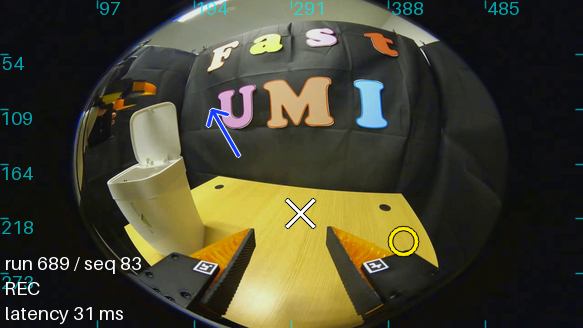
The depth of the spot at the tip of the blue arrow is 80.9 cm.
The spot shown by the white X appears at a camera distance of 53.3 cm.
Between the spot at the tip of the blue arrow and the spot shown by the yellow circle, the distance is 124.0 cm.
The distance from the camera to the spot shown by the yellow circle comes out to 32.7 cm.
